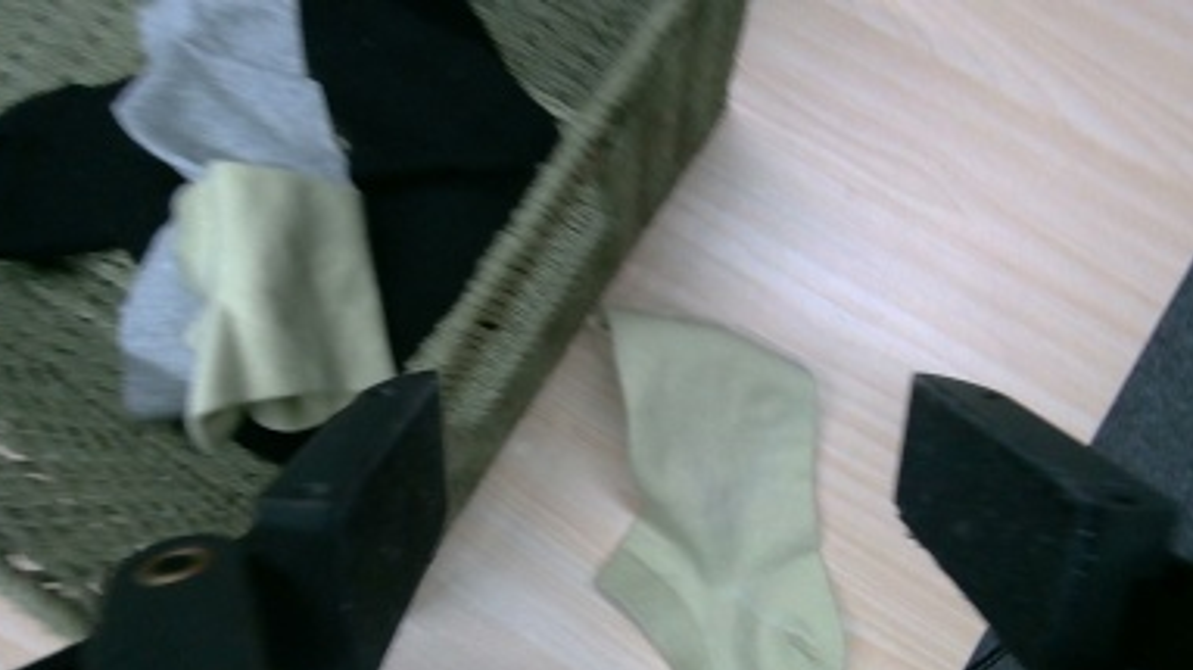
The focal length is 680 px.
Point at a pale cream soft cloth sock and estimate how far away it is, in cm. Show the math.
Location: (285, 335)
Edge pixels: (279, 169), (291, 428)
Apparent size = √((291 - 279)² + (428 - 169)²) = 259 px
Actual size ≈ 9.1 cm
Depth = focal length · actual size / apparent size = 680 · 9.1 / 259 = 23.9 cm
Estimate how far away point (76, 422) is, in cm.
26.5
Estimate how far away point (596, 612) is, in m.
0.269
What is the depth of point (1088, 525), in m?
0.065
